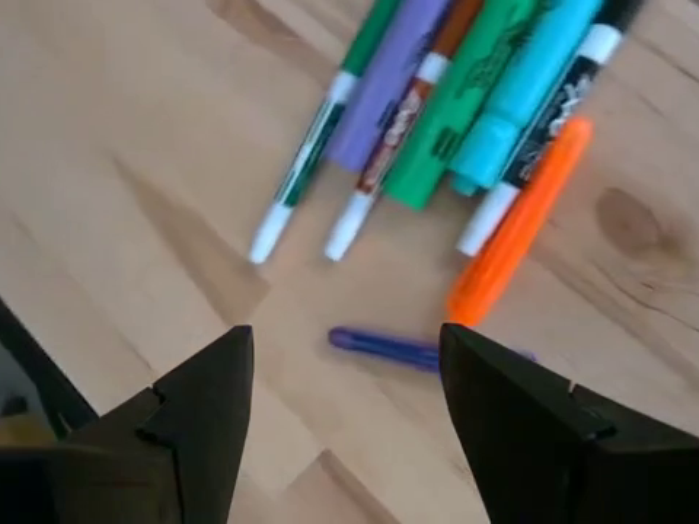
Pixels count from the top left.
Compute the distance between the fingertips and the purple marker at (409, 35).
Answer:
Roughly 127 mm.
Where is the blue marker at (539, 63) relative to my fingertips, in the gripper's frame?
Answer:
70 mm to the right; 63 mm up; 80 mm forward.
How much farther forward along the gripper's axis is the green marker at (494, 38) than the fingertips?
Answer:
Roughly 88 mm.
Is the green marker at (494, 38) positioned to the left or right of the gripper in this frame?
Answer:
Right.
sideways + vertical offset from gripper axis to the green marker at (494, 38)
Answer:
56 mm to the right; 72 mm up.
